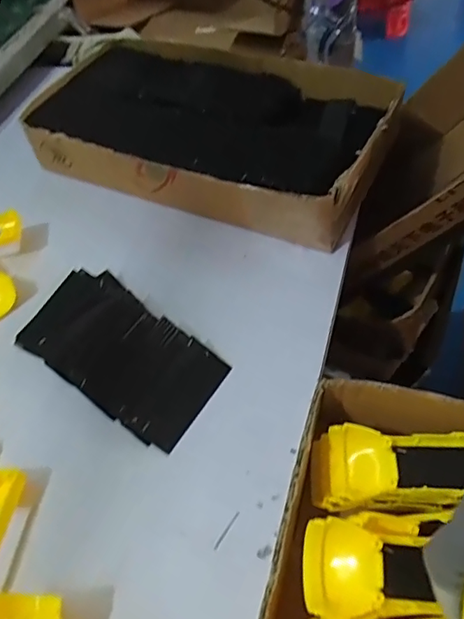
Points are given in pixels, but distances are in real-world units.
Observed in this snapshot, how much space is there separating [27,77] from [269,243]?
588 millimetres

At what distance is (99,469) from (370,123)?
48.1cm

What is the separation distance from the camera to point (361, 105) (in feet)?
1.988

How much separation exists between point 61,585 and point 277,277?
1.050 ft

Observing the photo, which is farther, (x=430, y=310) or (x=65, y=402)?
(x=430, y=310)

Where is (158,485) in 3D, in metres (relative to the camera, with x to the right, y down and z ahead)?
(-0.056, 0.136, 0.399)

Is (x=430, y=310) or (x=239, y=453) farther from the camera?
(x=430, y=310)

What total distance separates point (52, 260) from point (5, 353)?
138mm

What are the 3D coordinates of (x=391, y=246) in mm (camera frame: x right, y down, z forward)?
(179, -71, 572)

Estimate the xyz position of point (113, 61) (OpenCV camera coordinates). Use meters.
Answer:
(-0.148, -0.310, 0.630)

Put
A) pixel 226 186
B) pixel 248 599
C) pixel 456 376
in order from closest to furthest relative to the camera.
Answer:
pixel 248 599 < pixel 226 186 < pixel 456 376

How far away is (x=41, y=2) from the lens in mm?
838

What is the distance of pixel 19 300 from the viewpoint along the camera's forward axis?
0.527 m

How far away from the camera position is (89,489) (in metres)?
0.400

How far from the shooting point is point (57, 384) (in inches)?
18.04

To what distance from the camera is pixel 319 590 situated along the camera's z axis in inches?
11.98

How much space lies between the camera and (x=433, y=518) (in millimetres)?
327

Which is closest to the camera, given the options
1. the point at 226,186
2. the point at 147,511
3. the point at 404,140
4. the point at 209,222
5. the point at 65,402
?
the point at 147,511

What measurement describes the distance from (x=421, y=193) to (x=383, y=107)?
13.2 cm

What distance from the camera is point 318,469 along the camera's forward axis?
0.385 m

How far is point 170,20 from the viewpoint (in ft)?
3.207

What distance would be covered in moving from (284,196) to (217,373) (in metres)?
0.174
